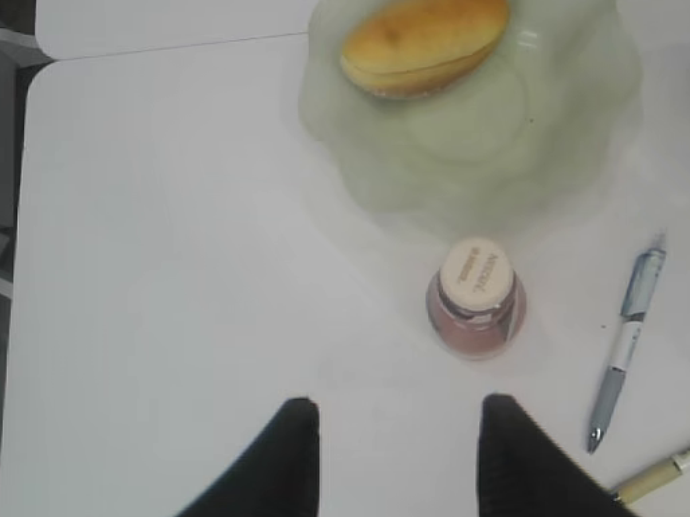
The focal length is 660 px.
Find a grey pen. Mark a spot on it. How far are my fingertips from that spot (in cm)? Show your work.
Where the fingertips would meet: pixel (398, 445), depth ≈ 12.0 cm
Grey pen: pixel (649, 265), depth ≈ 42.9 cm
Ahead = object depth − fingertip depth = 42.9 − 12.0 = 30.9 cm
Right of the fingertips ≈ 16.8 cm
Down from the fingertips ≈ -3.6 cm
Distance = √(ahead² + right² + down²) = √(30.9² + 16.8² + (-3.6)²) = 35.4 cm
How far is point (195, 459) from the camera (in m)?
0.453
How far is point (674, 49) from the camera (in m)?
0.465
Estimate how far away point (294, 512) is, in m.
0.096
